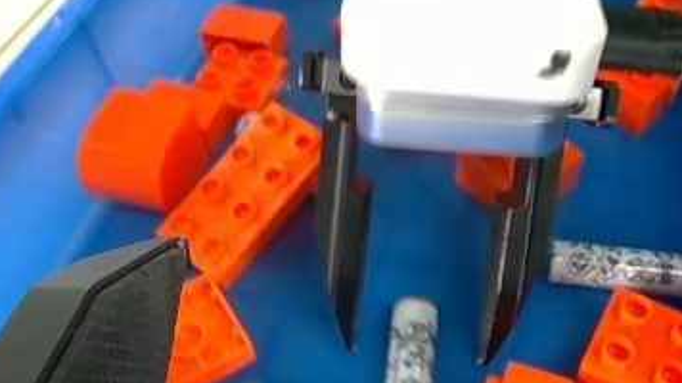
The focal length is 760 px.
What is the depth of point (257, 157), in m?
0.246
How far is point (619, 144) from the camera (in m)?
0.265
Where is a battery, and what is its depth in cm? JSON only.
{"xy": [409, 378], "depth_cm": 20.6}
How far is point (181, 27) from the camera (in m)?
0.292
